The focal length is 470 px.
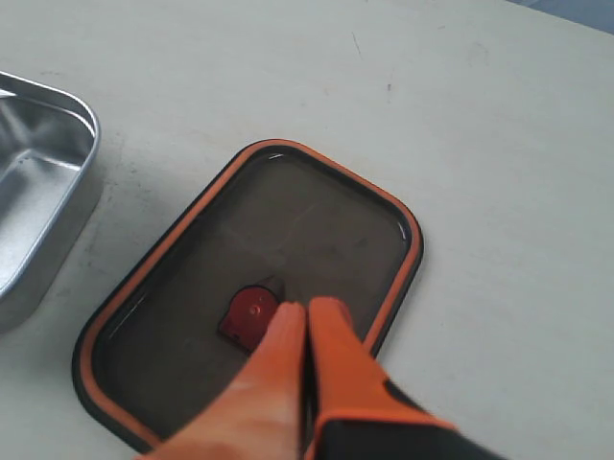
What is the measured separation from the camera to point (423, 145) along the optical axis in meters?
0.397

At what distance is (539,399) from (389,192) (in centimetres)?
17.1

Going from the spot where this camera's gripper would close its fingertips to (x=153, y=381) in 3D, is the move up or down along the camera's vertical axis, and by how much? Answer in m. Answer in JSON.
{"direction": "down", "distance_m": 0.064}

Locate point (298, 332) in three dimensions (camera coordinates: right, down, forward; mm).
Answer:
(-1, 25, 98)

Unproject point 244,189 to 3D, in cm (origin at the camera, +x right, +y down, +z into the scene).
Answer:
(-4.5, -1.6, 34.6)

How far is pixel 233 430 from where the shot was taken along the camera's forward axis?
66 millimetres

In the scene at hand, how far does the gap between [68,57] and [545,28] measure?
466 mm

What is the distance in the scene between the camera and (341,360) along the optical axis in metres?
0.086

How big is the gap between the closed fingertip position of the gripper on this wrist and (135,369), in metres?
0.193

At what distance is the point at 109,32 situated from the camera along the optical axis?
1.340 feet

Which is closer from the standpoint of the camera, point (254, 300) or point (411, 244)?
point (254, 300)

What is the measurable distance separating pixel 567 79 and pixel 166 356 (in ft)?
1.455

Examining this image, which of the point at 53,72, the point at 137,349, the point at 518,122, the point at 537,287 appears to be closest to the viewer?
the point at 137,349

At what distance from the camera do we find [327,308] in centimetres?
11.0

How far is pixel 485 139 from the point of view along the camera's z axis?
41.1cm

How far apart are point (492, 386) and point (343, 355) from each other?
25.8 cm

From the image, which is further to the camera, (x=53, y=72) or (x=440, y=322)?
(x=53, y=72)

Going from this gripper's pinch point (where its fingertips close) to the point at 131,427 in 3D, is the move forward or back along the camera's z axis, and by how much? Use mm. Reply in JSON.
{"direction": "forward", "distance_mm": 133}

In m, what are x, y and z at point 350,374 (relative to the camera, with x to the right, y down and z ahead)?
(0.008, 0.028, 0.082)

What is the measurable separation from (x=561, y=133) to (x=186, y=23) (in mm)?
351

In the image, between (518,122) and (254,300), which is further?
(518,122)

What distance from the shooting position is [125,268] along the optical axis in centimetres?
30.7

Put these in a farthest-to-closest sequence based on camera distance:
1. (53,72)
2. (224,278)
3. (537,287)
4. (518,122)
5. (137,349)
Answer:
(518,122) > (53,72) > (537,287) > (224,278) > (137,349)

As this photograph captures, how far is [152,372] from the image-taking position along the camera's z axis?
10.85 inches

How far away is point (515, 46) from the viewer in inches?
18.94

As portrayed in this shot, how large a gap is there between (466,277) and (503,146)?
13.7 centimetres

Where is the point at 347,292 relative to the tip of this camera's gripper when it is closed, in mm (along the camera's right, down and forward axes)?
(27, 22, 199)
